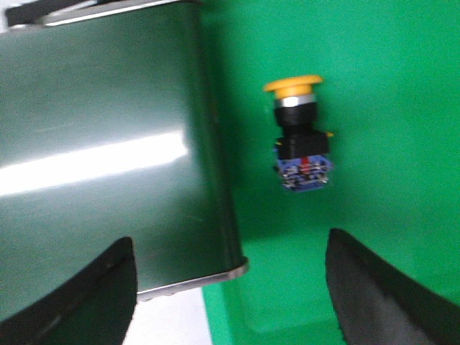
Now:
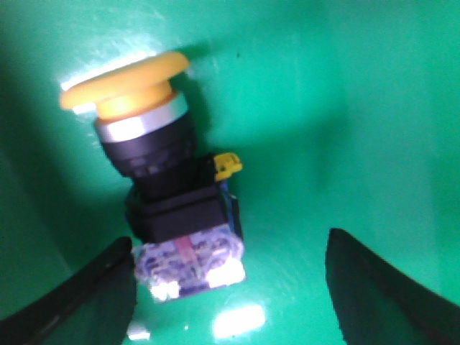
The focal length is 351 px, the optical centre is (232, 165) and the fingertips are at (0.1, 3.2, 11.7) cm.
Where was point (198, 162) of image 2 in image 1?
[315, 130]
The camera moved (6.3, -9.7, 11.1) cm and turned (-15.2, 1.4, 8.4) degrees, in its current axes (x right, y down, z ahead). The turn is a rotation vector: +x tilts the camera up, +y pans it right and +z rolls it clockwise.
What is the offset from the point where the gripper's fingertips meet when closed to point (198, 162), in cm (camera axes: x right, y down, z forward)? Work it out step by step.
In image 1: (315, 130)
Lens distortion: small
With the camera's turn undone = (315, 130) rotated by (15.2, -1.4, -8.4) degrees = (298, 20)
Shift in y = 20 - 162 = -142 px
Pixels from centre = 20 - 165 = -145 px
Depth = (focal length * move down - pixels from centre * move ahead) / shift = (351 * (-9.7) - (-145) * 11.1) / (-142) = (-3404.7 - (-1609.5)) / (-142) = -1795.2 / (-142) = 12.6 cm
Right of the camera = (x - centre x) * depth / focal length = (198 - 232) * 12.6 / 351 = -1.2 cm
Down from the camera = (y - centre y) * depth / focal length = (162 - 165) * 12.6 / 351 = -0.1 cm
From the fingertips = (right, down, depth) - fingertips = (-1.2, -0.1, 12.6) - (0.1, 3.2, 11.7) = (-1.3, -3.3, 0.9) cm
Between the fingers? no
